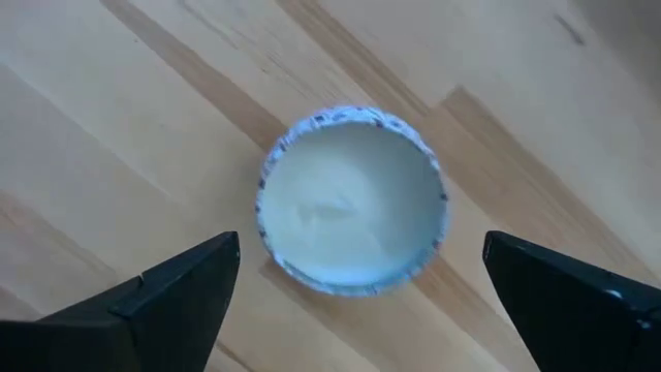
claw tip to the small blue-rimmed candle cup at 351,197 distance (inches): 0.6
